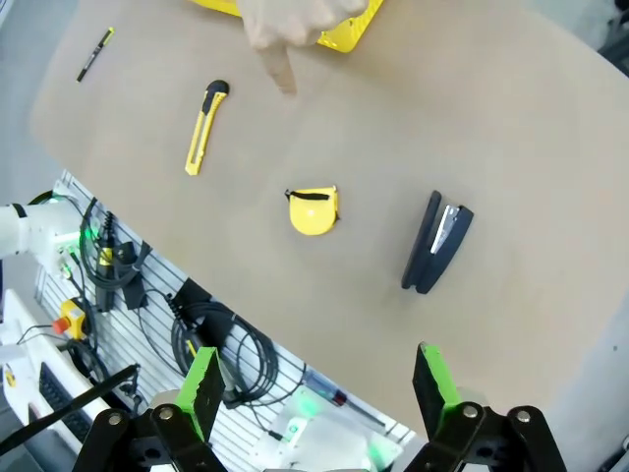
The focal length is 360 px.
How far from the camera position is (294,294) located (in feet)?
1.567

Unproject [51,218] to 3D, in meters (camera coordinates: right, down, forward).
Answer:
(-0.618, -0.061, 0.678)

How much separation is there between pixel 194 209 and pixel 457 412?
48.5 centimetres

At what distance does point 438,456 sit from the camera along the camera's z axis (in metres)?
0.070

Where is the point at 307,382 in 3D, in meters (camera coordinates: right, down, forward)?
(-0.014, 0.256, 0.635)

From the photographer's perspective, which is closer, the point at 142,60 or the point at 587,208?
the point at 587,208

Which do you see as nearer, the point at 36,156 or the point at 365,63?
the point at 365,63

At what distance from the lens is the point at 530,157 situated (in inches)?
14.84

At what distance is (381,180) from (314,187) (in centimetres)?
8.8

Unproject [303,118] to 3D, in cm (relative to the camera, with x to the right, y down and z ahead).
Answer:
(-1.5, -16.7, 45.1)

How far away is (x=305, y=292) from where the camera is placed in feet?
1.553

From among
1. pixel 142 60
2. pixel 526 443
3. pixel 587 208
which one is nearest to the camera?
pixel 526 443

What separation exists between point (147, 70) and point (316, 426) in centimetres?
70.0

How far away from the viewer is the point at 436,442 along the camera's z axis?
0.247ft

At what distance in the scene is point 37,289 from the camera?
0.867 metres

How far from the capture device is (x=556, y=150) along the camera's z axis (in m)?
0.366

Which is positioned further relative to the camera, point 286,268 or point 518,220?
point 286,268

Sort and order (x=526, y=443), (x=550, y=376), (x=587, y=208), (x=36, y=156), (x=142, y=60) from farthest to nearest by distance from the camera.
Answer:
(x=36, y=156) > (x=142, y=60) > (x=550, y=376) > (x=587, y=208) > (x=526, y=443)

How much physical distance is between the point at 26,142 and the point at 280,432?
2.607m

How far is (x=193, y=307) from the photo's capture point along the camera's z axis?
0.672m

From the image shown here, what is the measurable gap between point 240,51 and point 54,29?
2.554 metres

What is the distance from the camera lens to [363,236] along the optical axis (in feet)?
1.460

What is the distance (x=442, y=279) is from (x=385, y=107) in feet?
0.743
